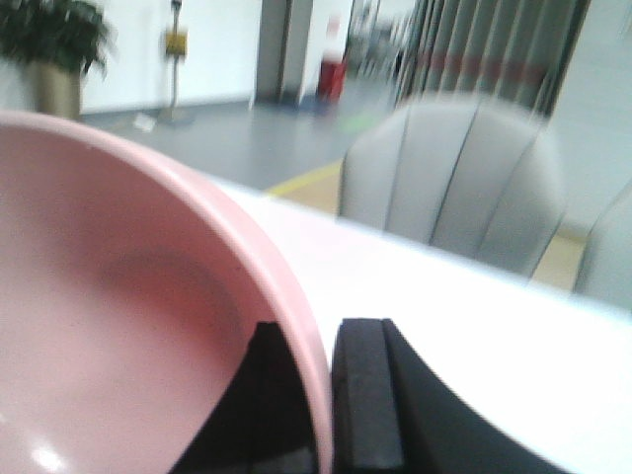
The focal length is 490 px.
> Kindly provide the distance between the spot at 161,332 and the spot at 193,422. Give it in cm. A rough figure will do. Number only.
3
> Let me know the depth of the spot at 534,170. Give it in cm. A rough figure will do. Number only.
101
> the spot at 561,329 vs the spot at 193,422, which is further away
spot at 561,329
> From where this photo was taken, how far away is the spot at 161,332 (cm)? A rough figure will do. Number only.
15
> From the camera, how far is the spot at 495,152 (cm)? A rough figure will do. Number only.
109
